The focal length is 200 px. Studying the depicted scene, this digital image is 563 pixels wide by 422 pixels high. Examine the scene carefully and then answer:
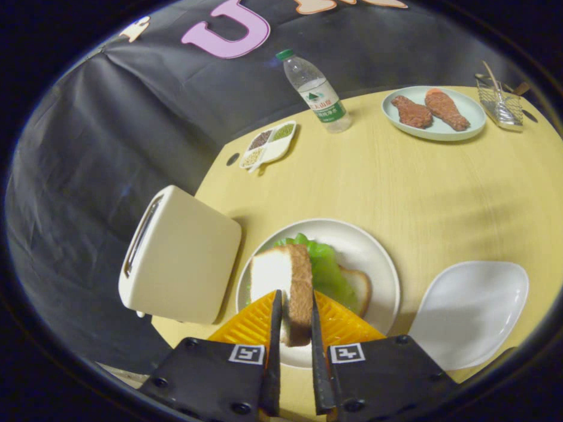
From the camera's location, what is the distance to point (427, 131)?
21.2 centimetres

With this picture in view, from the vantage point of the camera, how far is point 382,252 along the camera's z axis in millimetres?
181

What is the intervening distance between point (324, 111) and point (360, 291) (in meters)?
0.346

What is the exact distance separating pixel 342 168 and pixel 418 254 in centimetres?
20.0

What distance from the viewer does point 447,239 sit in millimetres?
161

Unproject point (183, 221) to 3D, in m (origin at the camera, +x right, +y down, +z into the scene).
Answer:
(-0.140, 0.015, 0.256)

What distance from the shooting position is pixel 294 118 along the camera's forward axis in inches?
20.21

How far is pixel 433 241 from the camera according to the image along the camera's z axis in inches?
6.72

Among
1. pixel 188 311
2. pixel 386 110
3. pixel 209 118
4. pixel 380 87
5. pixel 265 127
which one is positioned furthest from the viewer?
pixel 209 118

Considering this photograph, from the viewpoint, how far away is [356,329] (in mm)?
80

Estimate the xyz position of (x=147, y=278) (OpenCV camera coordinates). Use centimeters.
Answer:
(-17.9, 9.7, 19.8)

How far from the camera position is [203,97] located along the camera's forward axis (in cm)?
58.6

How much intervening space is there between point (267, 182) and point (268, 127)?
0.308m

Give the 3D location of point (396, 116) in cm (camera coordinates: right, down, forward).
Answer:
(21.0, -21.0, 28.3)

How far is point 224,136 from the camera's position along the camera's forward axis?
76.9cm

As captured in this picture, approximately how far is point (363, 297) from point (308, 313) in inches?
3.82

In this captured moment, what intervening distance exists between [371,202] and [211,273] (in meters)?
0.267

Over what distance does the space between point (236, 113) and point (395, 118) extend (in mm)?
571

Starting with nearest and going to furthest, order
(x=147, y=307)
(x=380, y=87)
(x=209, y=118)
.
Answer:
(x=147, y=307)
(x=380, y=87)
(x=209, y=118)

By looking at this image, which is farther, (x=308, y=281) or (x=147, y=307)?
(x=147, y=307)

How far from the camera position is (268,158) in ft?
1.421

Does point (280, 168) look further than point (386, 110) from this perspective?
Yes

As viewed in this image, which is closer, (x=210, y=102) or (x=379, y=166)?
(x=379, y=166)
